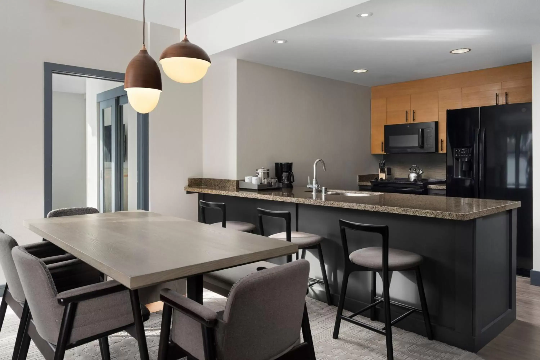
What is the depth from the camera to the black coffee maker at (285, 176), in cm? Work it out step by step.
Opposite edges: (284, 162), (284, 188)
True size across the view ~ 29.1 cm
Size in the image = 188 - 162 = 26 px
Focal length ~ 400 px
Distance from the camera = focal length * true size / size in the image = 400 * 29.1 / 26 = 447.7 cm
